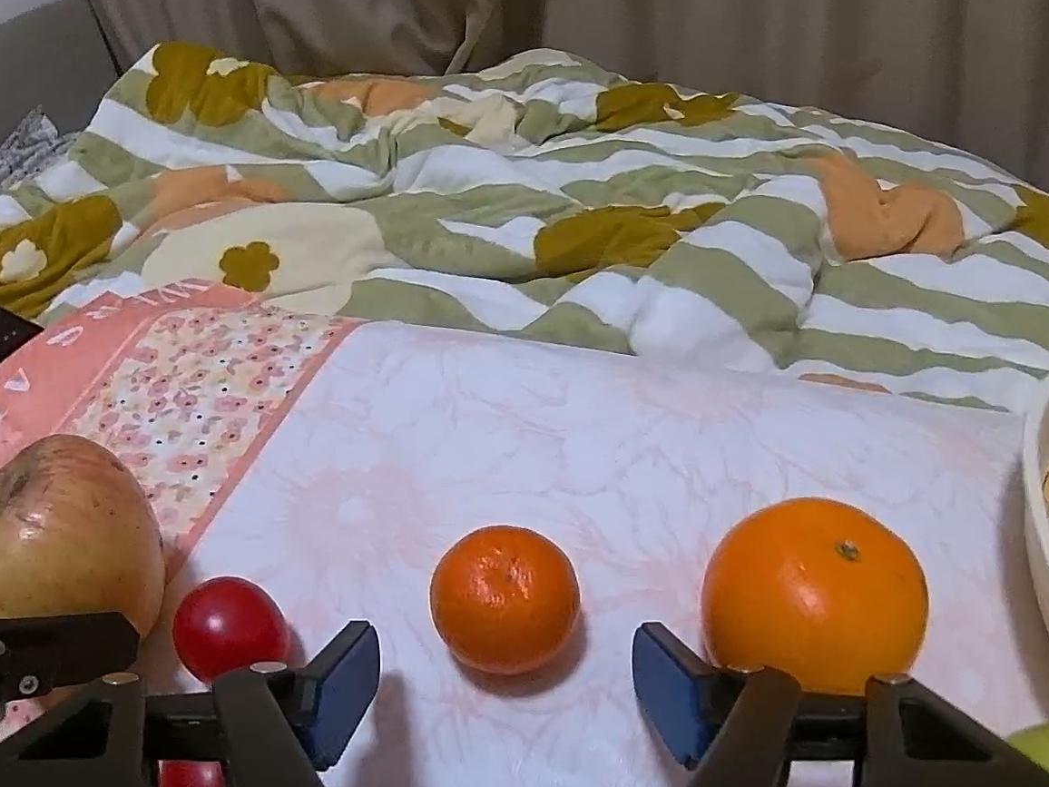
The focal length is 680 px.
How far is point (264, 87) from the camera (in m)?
0.847
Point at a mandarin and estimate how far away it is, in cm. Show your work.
Pixel: (504, 598)
Edges: (490, 525), (520, 676)
Apparent size = sqrt((520 - 490)**2 + (676 - 525)**2) = 154 px
Physical size ~ 3.8 cm
Depth = focal length * physical size / apparent size = 680 * 3.8 / 154 = 16.8 cm
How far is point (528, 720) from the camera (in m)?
0.163
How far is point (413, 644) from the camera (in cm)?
18.0
